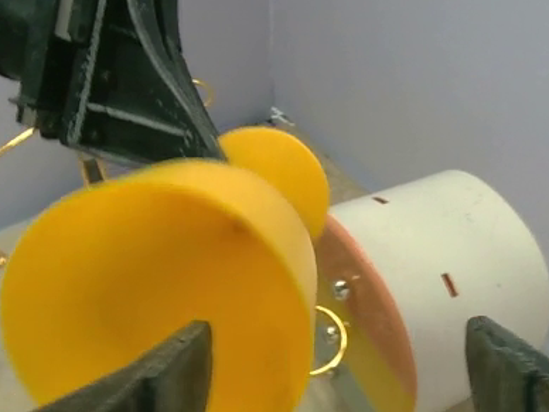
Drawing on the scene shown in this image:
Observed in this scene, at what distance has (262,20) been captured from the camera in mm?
953

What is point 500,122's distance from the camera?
0.633m

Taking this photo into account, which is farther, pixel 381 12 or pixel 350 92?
pixel 350 92

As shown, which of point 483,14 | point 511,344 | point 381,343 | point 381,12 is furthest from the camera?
point 381,12

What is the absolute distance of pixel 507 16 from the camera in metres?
0.576

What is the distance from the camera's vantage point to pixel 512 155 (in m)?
0.634

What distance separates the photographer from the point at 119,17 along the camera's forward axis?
0.937 ft

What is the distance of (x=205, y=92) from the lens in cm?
97.1

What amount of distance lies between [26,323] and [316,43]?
79.2cm

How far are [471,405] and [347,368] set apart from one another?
0.185 m

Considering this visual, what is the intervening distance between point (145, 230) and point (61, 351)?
41mm

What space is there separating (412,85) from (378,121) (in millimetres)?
101

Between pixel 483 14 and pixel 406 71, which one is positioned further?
pixel 406 71

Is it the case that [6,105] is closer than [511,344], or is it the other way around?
[511,344]

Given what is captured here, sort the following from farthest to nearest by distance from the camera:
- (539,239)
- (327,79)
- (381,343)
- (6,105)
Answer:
(327,79)
(6,105)
(539,239)
(381,343)

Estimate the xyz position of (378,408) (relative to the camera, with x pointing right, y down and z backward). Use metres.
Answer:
(0.102, 0.199, -0.524)

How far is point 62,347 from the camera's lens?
0.523 ft

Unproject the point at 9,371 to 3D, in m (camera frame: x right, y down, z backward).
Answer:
(-0.317, 0.200, -0.686)

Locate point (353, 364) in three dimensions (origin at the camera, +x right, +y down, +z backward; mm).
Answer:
(80, 161, -550)

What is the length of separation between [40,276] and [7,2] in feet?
0.624

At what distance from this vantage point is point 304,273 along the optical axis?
147 millimetres

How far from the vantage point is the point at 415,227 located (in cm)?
49.5

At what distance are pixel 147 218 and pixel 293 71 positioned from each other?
84.7cm
